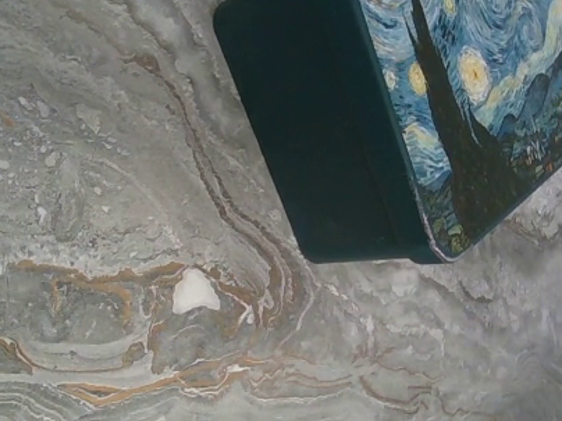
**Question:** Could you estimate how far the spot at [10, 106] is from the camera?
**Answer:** 18 centimeters

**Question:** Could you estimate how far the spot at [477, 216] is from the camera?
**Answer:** 22 centimeters

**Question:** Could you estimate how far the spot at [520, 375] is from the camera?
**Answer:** 37 centimeters

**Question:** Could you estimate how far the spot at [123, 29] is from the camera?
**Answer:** 21 centimeters

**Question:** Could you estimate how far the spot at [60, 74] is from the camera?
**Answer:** 19 centimeters

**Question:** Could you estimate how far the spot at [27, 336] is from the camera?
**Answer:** 17 centimeters

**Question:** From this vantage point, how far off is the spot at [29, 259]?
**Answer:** 18 centimeters

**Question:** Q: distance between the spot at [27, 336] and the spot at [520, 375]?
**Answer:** 33 centimeters

